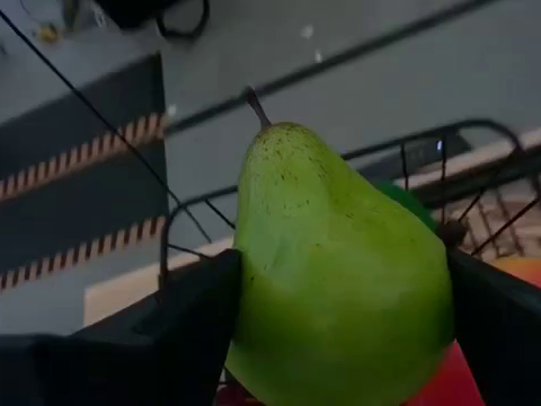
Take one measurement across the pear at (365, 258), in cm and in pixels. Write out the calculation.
Actual size: about 5.5 cm
Endpoints: (239, 250), (446, 264)
Apparent size = sqrt((446 - 239)^2 + (264 - 250)^2) = 207 px
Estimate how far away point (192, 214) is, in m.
1.419
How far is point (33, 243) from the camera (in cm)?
161.8
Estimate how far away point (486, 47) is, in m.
1.336
